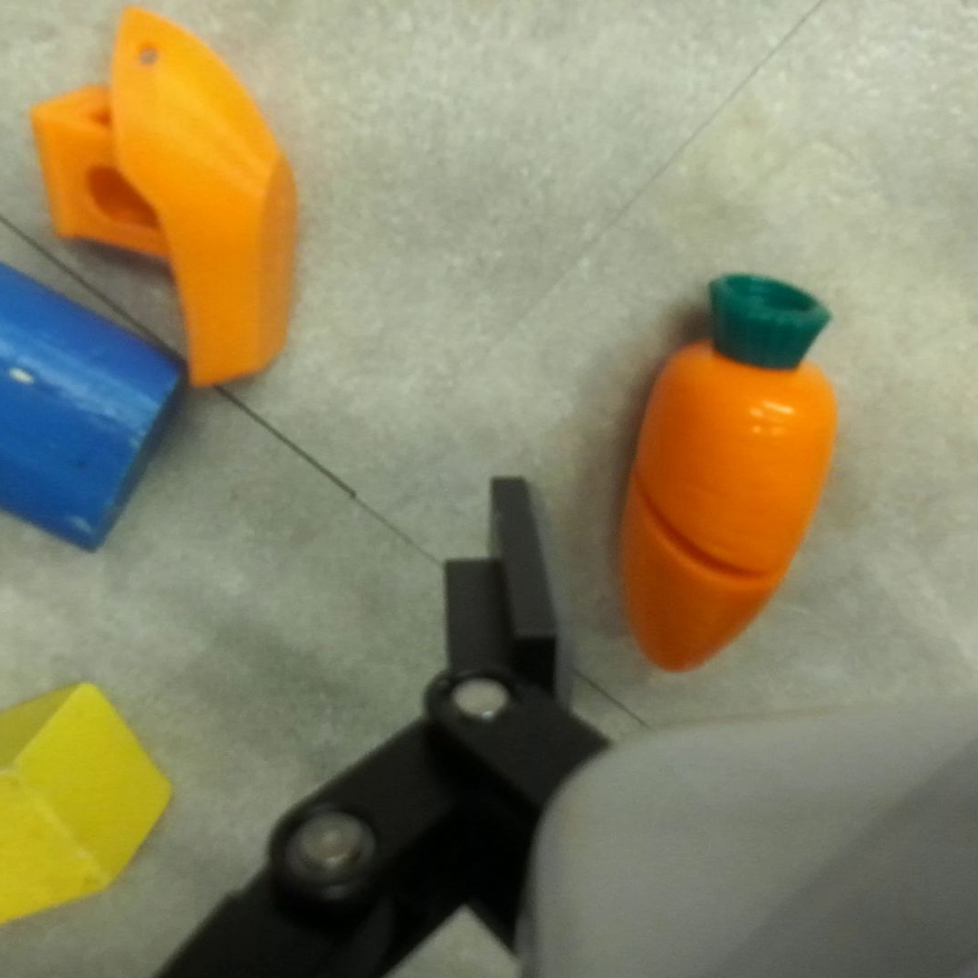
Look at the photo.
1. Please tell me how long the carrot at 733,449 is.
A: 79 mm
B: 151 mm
A
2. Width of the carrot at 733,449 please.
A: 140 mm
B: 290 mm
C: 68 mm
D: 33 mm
D
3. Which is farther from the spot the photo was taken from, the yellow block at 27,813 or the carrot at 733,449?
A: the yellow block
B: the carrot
A
